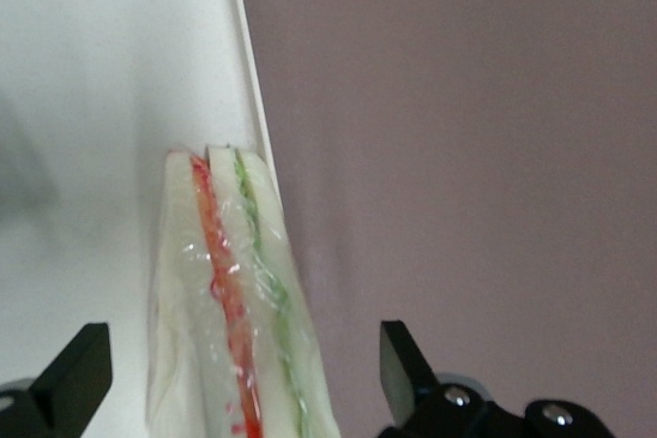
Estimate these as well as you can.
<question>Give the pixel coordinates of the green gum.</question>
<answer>No green gum in view.</answer>
